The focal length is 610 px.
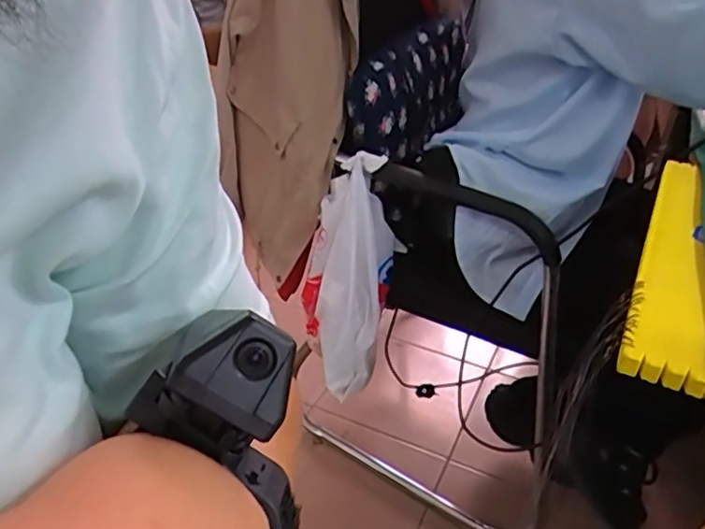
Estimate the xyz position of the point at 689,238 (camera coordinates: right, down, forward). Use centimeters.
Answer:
(28.1, -2.1, 51.3)

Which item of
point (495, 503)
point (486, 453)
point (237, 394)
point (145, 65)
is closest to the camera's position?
point (237, 394)

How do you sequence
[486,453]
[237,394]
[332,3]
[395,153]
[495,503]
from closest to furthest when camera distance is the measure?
1. [237,394]
2. [332,3]
3. [395,153]
4. [495,503]
5. [486,453]

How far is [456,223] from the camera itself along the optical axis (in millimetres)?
1004

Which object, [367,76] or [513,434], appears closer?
[367,76]

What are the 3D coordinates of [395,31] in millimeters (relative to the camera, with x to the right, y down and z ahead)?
(82, -439, 1156)

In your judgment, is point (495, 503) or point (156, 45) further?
point (495, 503)

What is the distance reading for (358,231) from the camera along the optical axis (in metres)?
1.046

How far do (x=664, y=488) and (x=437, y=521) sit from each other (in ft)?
1.527

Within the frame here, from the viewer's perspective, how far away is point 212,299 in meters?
0.246

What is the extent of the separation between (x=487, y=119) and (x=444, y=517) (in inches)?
29.75

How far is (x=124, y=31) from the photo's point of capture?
7.25 inches

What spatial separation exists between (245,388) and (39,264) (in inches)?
2.75

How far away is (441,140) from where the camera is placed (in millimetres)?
1058

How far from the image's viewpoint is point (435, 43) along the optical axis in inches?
50.25

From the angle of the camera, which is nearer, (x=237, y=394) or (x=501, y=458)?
(x=237, y=394)

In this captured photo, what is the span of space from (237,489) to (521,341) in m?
0.948

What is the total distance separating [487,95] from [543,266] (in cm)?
37.4

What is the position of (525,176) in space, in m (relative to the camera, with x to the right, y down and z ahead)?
(0.285, -0.145, 1.010)

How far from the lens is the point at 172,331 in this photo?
232 mm

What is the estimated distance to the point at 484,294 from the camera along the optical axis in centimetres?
100.2

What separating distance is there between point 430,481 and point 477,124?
2.507 ft

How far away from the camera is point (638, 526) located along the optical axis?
3.967 feet
